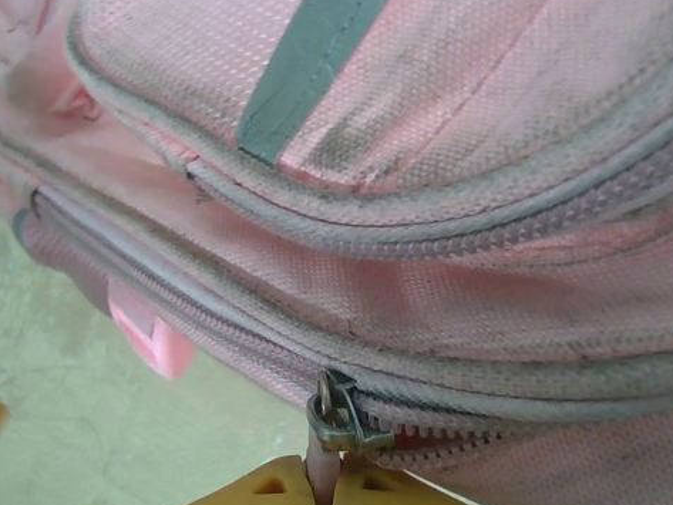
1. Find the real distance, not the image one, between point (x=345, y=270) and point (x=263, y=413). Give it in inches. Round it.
Just about 7in.
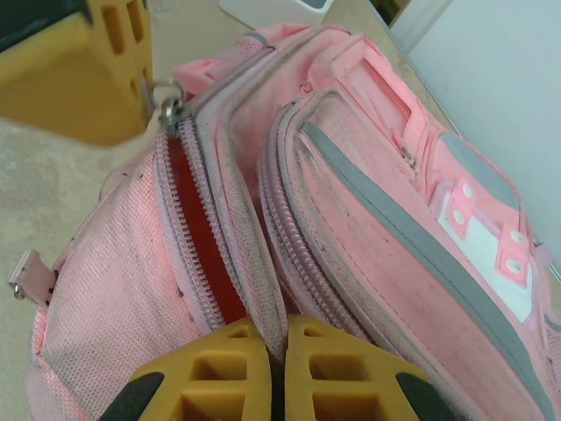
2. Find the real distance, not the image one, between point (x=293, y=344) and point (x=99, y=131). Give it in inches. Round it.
Just about 3in.
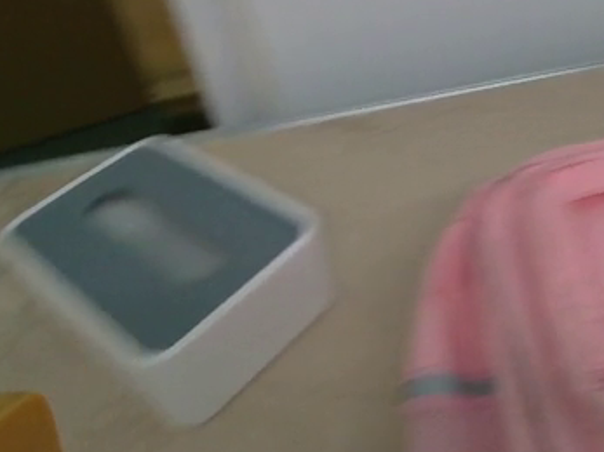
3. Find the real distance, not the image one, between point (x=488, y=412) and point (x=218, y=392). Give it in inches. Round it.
Just about 6in.
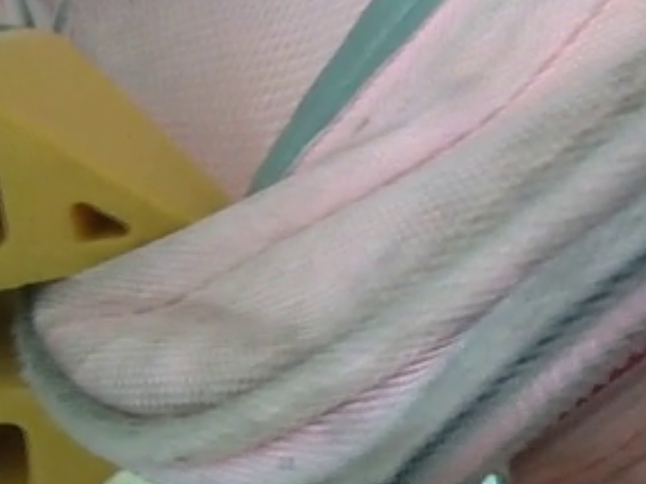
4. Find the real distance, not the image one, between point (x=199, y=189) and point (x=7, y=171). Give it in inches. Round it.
Just about 1in.
